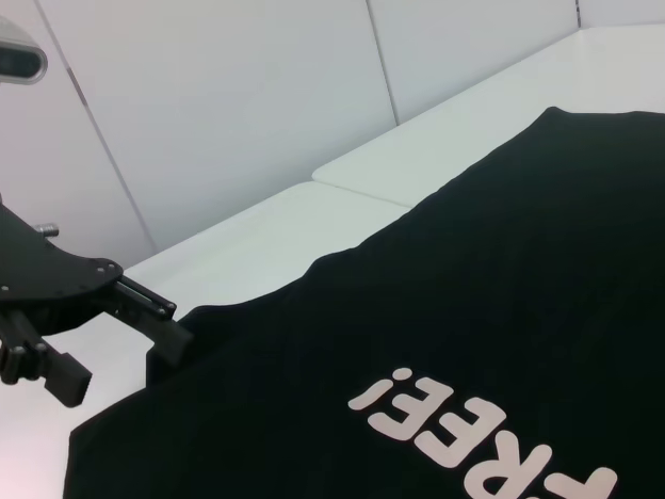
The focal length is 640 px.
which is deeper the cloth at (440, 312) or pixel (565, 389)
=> It would be the cloth at (440, 312).
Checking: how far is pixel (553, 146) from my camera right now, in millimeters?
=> 703 millimeters.
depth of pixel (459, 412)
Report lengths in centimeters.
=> Estimated at 39.7 centimeters.
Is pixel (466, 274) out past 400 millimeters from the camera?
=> Yes
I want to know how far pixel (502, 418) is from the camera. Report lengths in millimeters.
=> Pixel (502, 418) sits about 382 millimeters away.
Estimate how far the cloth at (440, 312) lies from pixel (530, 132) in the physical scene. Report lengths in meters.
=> My estimate is 0.351 meters.
